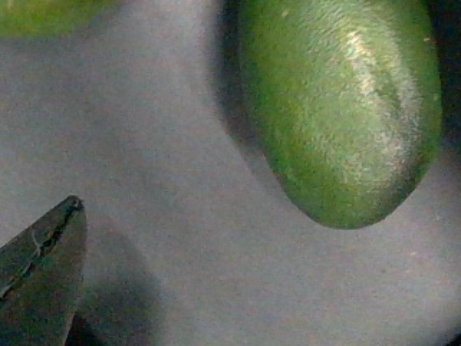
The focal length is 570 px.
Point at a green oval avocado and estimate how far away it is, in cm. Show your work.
Position in the image: (338, 50)
Edge pixels: (239, 61), (432, 30)
Size in pixels = sqrt((432 - 239)^2 + (61 - 30)^2) = 195 px
Real size: about 5.1 cm
Depth = focal length * real size / size in pixels = 570 * 5.1 / 195 = 14.9 cm
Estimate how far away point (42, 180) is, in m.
0.179
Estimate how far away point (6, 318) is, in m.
0.074
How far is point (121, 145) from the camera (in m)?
0.182
